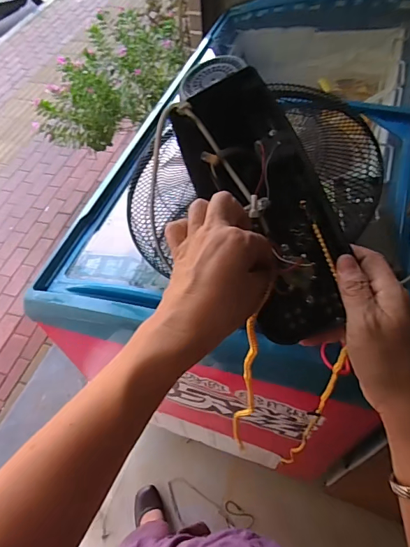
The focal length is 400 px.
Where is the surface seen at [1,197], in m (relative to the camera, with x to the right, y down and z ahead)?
(-1.229, -0.461, 2.388)

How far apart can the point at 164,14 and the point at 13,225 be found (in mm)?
1357

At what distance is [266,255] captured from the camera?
33.0cm

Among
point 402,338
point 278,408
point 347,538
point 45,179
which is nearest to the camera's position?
point 402,338

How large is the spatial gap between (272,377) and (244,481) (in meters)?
0.516

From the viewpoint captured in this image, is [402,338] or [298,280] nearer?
[402,338]

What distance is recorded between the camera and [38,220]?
87.90 inches

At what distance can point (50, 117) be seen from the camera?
67.50 inches

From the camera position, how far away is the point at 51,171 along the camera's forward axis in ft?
8.109

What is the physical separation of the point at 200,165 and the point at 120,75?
1862 millimetres

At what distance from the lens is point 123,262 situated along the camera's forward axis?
2.321 feet

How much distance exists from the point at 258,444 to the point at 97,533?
586 millimetres

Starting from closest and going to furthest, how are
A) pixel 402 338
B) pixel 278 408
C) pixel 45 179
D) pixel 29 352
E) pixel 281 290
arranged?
pixel 402 338 < pixel 281 290 < pixel 278 408 < pixel 29 352 < pixel 45 179

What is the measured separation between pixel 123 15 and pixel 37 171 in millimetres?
1110

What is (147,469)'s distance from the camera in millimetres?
1234

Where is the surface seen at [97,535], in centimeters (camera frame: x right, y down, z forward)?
(-31.0, 75.7, 114.6)

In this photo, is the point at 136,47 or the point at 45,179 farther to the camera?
the point at 45,179

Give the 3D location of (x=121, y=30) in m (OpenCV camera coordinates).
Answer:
(-0.385, -1.129, 1.834)

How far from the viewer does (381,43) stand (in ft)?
3.597

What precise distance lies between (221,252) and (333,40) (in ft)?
3.818

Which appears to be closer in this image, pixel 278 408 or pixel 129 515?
pixel 278 408

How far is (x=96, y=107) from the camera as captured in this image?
5.691 feet

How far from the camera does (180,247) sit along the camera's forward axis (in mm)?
320
